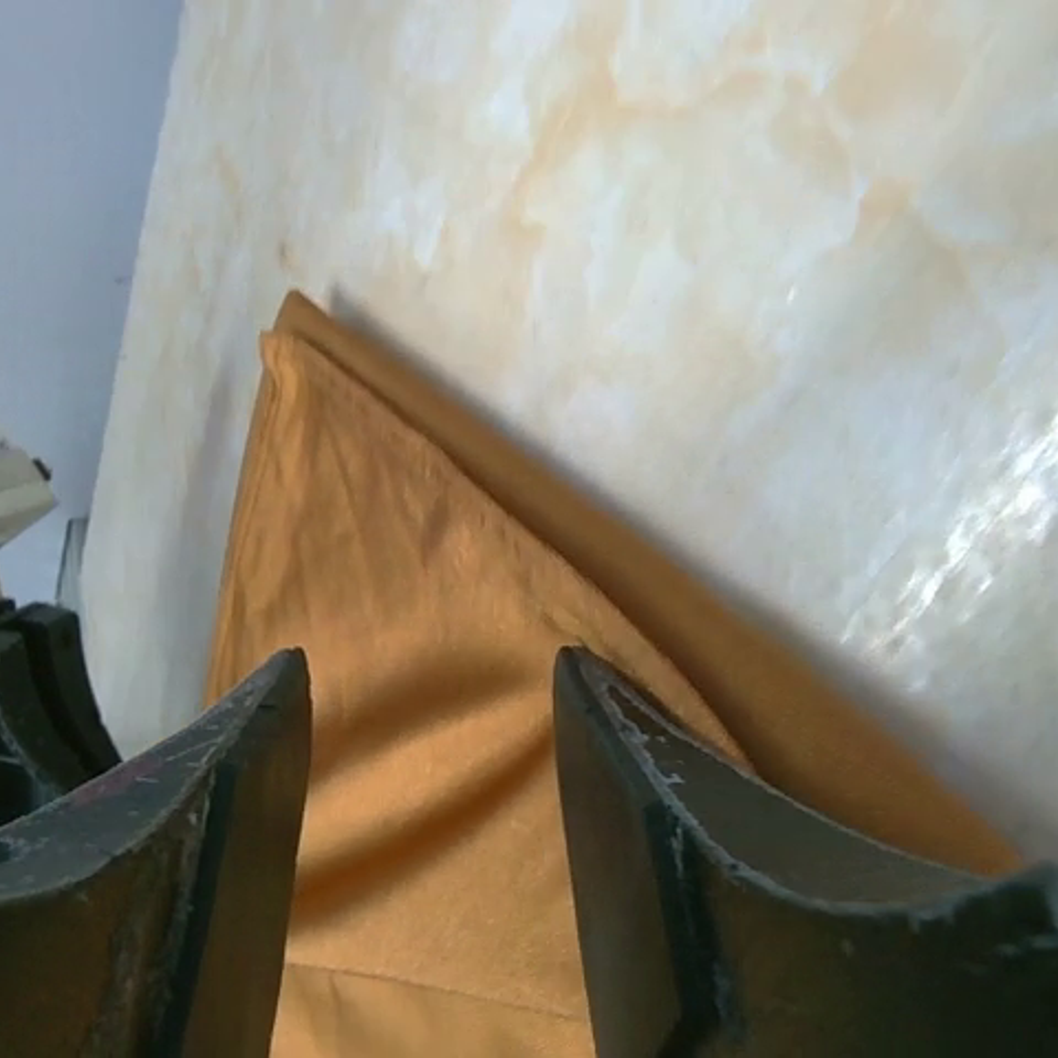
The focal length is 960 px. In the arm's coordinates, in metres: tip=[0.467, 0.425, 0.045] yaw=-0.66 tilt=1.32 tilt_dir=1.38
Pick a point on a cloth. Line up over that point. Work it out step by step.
Cloth: pixel (428, 563)
Going straight down, the gripper lands at: (529, 669)
Error right in the picture: about -0.031 m
Error up in the picture: about 0.022 m
Picture right, in the arm's axes = (cos(yaw), sin(yaw)) = (cos(-0.66), sin(-0.66)) = (0.790, -0.613)
Picture up, in the arm's axes = (-sin(yaw), cos(yaw)) = (0.613, 0.790)
Move = error right * picture right + error up * picture up = -0.031 * (0.790, -0.613) + 0.022 * (0.613, 0.790) = (-0.011, 0.036) m
Goal = tip + move = (0.467, 0.425) + (-0.011, 0.036) = (0.456, 0.461) m
Distance to move = sqrt((-0.011)^2 + 0.036^2) = 0.038 m
Lined up already (within 0.02 m)? 0.038 >= 0.02, so no
